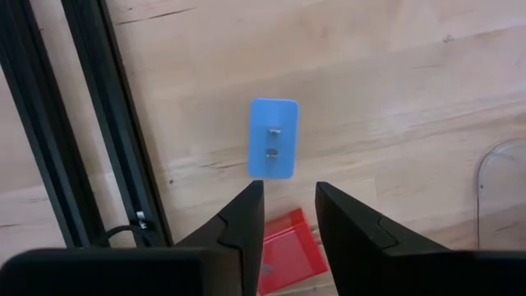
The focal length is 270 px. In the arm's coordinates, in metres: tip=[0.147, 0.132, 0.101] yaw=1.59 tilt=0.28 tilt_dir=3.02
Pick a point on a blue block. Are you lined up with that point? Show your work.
Blue block: at (274, 113)
Going straight down, the gripper lands at: (278, 175)
Gap right in the image ≈ -0.002 m
Gap up in the image ≈ 0.038 m
Image right, in the arm's axes = (cos(yaw), sin(yaw)) = (cos(1.59), sin(1.59)) = (-0.019, 1.000)
Image up, in the arm's axes = (-sin(yaw), cos(yaw)) = (-1.000, -0.019)
Move = gap right × image right + gap up × image up = -0.002 × (-0.019, 1.000) + 0.038 × (-1.000, -0.019) = (-0.038, -0.003) m
Goal = tip + move = (0.147, 0.132) + (-0.038, -0.003) = (0.109, 0.129) m
Distance to move = √((-0.038)² + (-0.003)²) = 0.038 m
Lined up (within 0.02 m)? 0.038 ≥ 0.02, so no
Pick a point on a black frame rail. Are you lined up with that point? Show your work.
Black frame rail: at (26, 66)
Going straight down, the gripper lands at: (278, 175)
Gap right in the image ≈ -0.181 m
Gap up in the image ≈ 0.075 m
Image right, in the arm's axes = (cos(yaw), sin(yaw)) = (cos(1.59), sin(1.59)) = (-0.019, 1.000)
Image up, in the arm's axes = (-sin(yaw), cos(yaw)) = (-1.000, -0.019)
Move = gap right × image right + gap up × image up = -0.181 × (-0.019, 1.000) + 0.075 × (-1.000, -0.019) = (-0.072, -0.182) m
Goal = tip + move = (0.147, 0.132) + (-0.072, -0.182) = (0.075, -0.050) m
Distance to move = √((-0.072)² + (-0.182)²) = 0.196 m
Lined up (within 0.02 m)? 0.196 ≥ 0.02, so no
